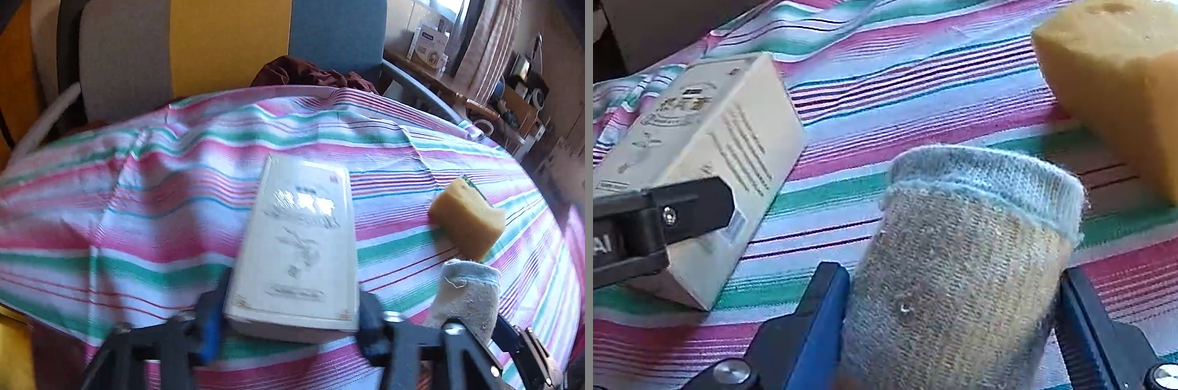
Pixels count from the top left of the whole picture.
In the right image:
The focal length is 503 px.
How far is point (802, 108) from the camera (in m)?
0.248
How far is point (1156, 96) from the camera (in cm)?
13.5
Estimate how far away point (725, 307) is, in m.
0.162
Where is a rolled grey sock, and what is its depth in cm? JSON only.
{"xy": [962, 294], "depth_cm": 9.8}
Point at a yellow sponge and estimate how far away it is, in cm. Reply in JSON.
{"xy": [1150, 90], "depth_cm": 13.5}
